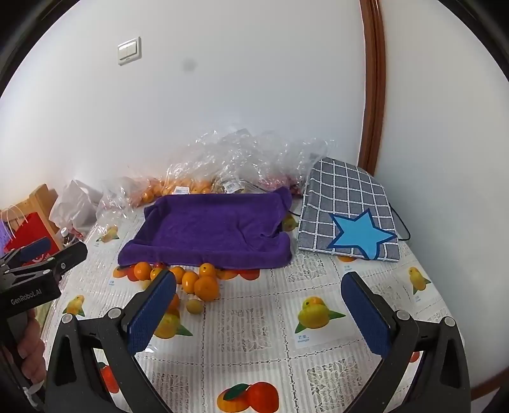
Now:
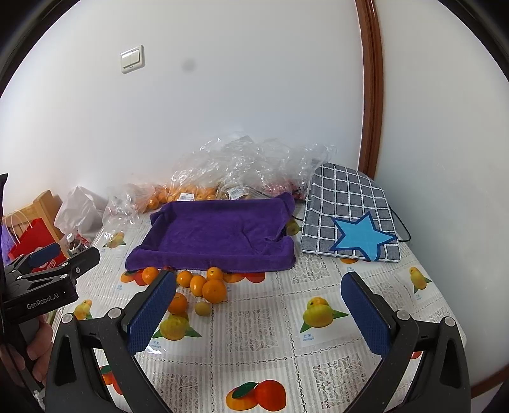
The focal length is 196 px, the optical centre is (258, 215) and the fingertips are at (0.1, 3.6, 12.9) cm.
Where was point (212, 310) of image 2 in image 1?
[204, 308]
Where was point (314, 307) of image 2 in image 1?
[310, 306]
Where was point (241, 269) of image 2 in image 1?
[235, 265]
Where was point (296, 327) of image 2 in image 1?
[291, 328]
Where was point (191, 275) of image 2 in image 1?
[184, 271]
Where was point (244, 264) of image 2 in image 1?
[238, 260]
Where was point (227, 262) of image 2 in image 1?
[221, 259]
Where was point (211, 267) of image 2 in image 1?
[204, 264]
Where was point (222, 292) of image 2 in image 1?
[215, 289]
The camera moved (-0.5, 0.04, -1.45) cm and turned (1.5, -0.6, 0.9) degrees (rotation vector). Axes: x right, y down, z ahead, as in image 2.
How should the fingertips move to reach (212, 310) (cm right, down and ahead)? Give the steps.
Same point in image 1: (204, 308)
Lens distortion: too large to triangulate
Depth by eye ≈ 30.8 cm
Right of the camera ≈ -8.1 cm
Down from the camera ≈ 16.6 cm
From the fingertips = (right, down, depth) − fingertips = (-8.1, 16.6, 30.8) − (0.1, 3.6, 12.9) = (-8.2, 13.0, 17.9) cm
Is that point where the fingertips would close? no
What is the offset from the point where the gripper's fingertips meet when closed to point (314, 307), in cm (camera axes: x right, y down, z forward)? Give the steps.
Same point in image 1: (310, 306)
Lens distortion: too large to triangulate
Depth by eye ≈ 30.4 cm
Right of the camera ≈ 9.7 cm
Down from the camera ≈ 15.8 cm
From the fingertips = (right, down, depth) − fingertips = (9.7, 15.8, 30.4) − (0.1, 3.6, 12.9) = (9.6, 12.2, 17.5) cm
Is that point where the fingertips would close? no
